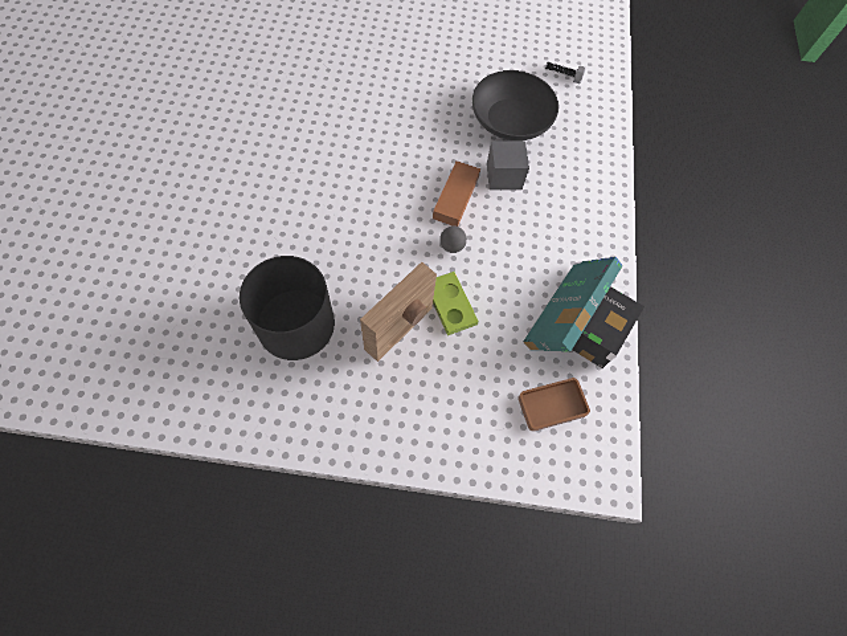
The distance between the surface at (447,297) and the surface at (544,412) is 8 inches.
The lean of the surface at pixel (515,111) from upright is 90°.
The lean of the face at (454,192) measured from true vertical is 90°.
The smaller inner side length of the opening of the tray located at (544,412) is 2 inches.
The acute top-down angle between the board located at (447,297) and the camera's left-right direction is 68°.
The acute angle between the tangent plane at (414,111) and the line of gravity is 90°.
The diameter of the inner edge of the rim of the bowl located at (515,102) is 5 inches.
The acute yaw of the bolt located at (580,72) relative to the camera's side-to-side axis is 19°.
